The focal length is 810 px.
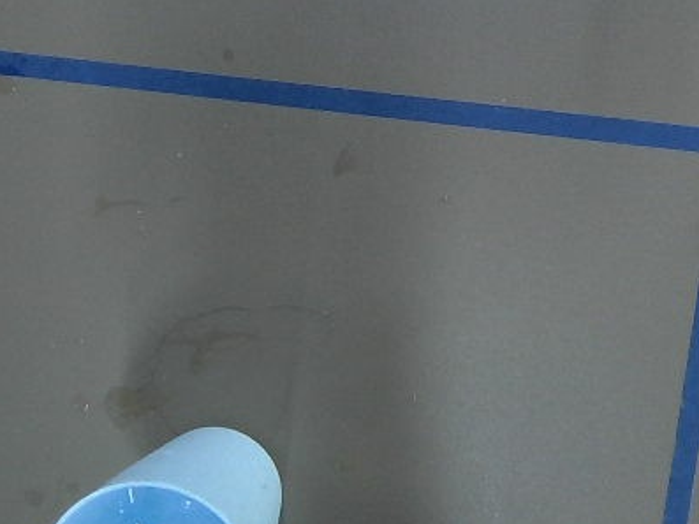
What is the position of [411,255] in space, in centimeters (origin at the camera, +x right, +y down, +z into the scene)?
(2.6, -0.3, 33.8)

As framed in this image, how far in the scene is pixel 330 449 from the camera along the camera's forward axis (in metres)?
0.356

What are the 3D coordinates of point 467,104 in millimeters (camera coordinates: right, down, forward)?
(48, -64, 325)

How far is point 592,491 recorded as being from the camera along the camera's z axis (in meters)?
0.345

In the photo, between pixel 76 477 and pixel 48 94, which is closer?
pixel 48 94

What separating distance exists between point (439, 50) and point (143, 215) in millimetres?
143

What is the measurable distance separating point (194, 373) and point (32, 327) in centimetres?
7.4

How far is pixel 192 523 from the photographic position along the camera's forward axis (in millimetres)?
356

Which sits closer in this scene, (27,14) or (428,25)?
(428,25)

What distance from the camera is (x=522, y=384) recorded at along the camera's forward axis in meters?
0.341

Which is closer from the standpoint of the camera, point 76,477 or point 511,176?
point 511,176

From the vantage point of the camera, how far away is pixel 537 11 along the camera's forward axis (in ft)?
1.034

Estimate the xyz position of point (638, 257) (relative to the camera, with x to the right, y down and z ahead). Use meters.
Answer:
(0.118, -0.002, 0.326)

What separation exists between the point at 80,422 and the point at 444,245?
0.178m

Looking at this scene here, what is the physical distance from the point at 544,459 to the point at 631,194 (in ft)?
0.384

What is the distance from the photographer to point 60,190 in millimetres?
353

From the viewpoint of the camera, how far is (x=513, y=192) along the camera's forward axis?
1.077ft

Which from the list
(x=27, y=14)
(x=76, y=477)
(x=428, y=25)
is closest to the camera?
(x=428, y=25)

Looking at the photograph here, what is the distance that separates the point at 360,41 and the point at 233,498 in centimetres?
18.1

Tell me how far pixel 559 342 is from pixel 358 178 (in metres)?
0.107

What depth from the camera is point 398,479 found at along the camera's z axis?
35.4cm

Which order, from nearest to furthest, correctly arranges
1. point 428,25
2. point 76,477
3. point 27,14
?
point 428,25
point 27,14
point 76,477

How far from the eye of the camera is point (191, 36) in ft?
1.099
